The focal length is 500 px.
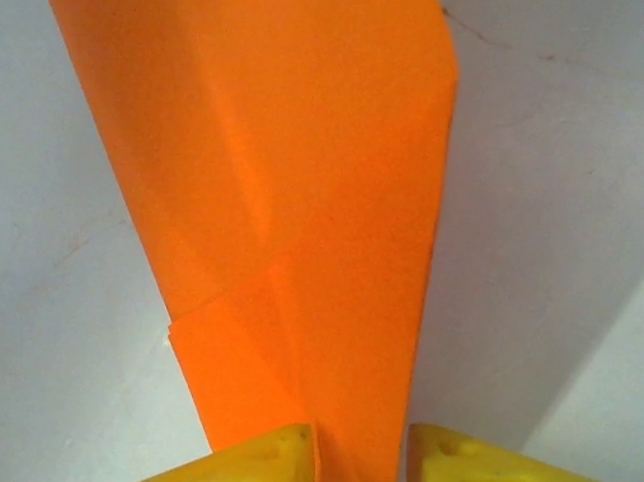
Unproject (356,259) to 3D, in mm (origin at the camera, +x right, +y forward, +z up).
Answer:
(7, 102, -4)

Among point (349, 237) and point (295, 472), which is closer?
point (295, 472)

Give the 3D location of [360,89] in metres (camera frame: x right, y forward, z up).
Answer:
(0.008, 0.106, 0.032)

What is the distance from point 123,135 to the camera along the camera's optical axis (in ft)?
0.42

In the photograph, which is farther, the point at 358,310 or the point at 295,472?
the point at 358,310

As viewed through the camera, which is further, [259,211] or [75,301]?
[75,301]

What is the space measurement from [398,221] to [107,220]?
78 millimetres

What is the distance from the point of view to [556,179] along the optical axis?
3.67 inches

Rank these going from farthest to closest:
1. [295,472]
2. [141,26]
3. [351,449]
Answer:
1. [141,26]
2. [351,449]
3. [295,472]

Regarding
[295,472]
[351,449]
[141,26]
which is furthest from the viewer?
[141,26]

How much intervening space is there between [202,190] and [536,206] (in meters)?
0.07

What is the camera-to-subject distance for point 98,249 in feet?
0.44

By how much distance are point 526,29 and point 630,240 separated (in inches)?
1.77

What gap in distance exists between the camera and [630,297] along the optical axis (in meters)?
0.09

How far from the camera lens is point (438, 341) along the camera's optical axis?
0.331 ft

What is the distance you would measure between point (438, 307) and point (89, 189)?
0.10m

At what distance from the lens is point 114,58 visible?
0.13m

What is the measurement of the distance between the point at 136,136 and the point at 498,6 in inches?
3.43

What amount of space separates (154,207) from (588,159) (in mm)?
97

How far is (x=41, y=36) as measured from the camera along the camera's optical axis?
14.3 cm

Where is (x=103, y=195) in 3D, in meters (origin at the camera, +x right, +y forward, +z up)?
(-0.057, 0.134, 0.012)

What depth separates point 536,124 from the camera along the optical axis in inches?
3.73

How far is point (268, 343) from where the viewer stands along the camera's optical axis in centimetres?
11.2
